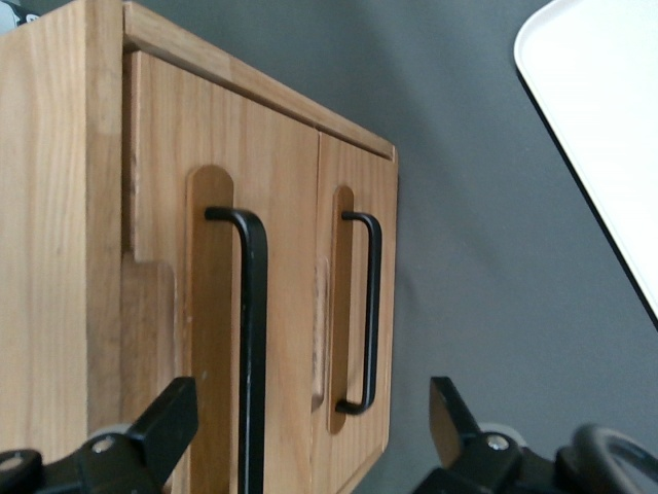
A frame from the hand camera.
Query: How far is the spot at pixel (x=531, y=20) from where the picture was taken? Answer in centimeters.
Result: Roughly 36.7 cm from the viewpoint.
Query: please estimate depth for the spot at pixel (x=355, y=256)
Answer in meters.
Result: I'd estimate 0.343 m.
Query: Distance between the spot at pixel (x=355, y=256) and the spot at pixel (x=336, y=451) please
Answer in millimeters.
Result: That's roughly 162 mm.
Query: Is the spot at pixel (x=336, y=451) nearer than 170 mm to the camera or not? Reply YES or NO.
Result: NO
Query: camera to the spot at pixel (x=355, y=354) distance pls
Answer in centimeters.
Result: 34.7 cm or so.
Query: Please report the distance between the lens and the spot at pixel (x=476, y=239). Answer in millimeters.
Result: It's roughly 395 mm from the lens.
